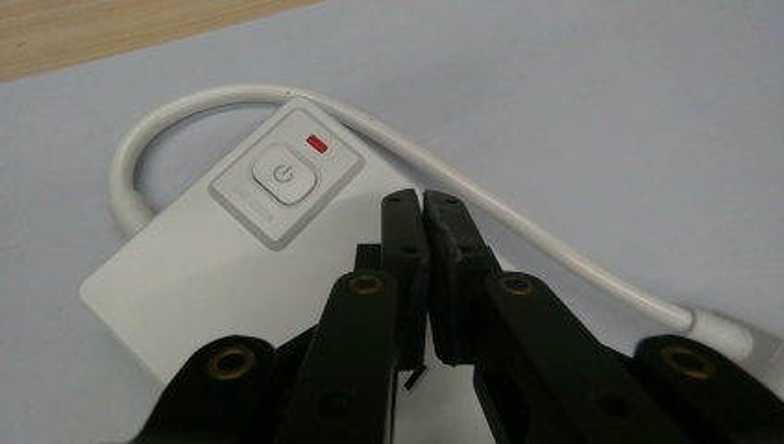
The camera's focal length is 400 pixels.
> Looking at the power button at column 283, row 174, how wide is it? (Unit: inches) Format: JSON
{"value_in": 0.7}
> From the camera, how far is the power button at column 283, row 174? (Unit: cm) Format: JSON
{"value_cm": 11.6}
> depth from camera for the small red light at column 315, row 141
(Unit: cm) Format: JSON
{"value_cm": 12.1}
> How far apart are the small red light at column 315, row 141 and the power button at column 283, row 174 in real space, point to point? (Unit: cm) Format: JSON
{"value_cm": 1.4}
